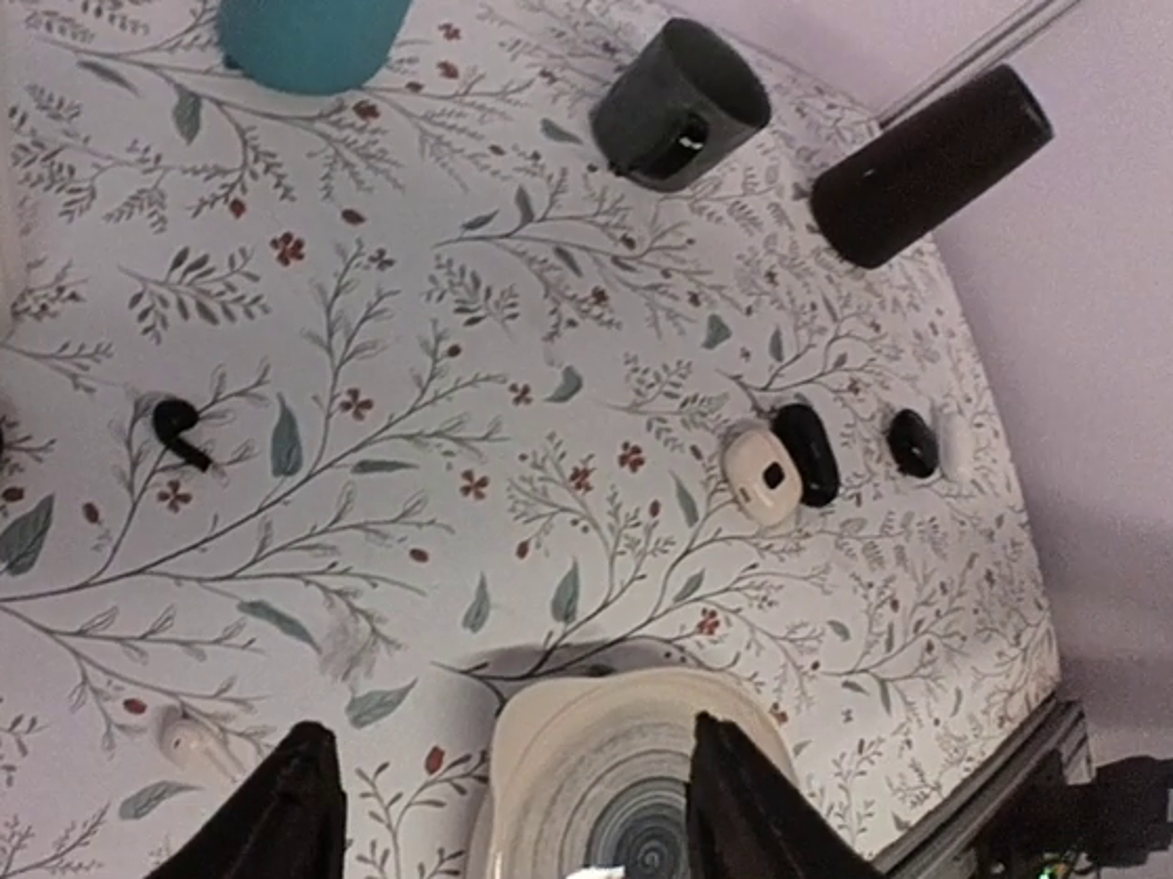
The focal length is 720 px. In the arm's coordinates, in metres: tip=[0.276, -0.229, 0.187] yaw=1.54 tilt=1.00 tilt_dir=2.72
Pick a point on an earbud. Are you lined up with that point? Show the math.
Earbud: at (173, 414)
Going straight down, the gripper lands at: (266, 719)
Gap right in the image ≈ -0.049 m
Gap up in the image ≈ 0.107 m
Image right, in the arm's axes = (cos(yaw), sin(yaw)) = (cos(1.54), sin(1.54)) = (0.031, 1.000)
Image up, in the arm's axes = (-sin(yaw), cos(yaw)) = (-1.000, 0.031)
Move = gap right · image right + gap up · image up = -0.049 · (0.031, 1.000) + 0.107 · (-1.000, 0.031) = (-0.109, -0.046) m
Goal = tip + move = (0.276, -0.229) + (-0.109, -0.046) = (0.167, -0.275) m
Length of the move = √((-0.109)² + (-0.046)²) = 0.118 m
Lined up (within 0.02 m)? 0.118 ≥ 0.02, so no
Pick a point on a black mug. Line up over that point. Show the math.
Black mug: at (691, 99)
Going straight down, the gripper lands at: (266, 719)
Gap right in the image ≈ 0.169 m
Gap up in the image ≈ 0.322 m
Image right, in the arm's axes = (cos(yaw), sin(yaw)) = (cos(1.54), sin(1.54)) = (0.031, 1.000)
Image up, in the arm's axes = (-sin(yaw), cos(yaw)) = (-1.000, 0.031)
Move = gap right · image right + gap up · image up = 0.169 · (0.031, 1.000) + 0.322 · (-1.000, 0.031) = (-0.317, 0.179) m
Goal = tip + move = (0.276, -0.229) + (-0.317, 0.179) = (-0.041, -0.050) m
Length of the move = √((-0.317)² + 0.179²) = 0.364 m
Lined up already (within 0.02 m)? 0.364 ≥ 0.02, so no
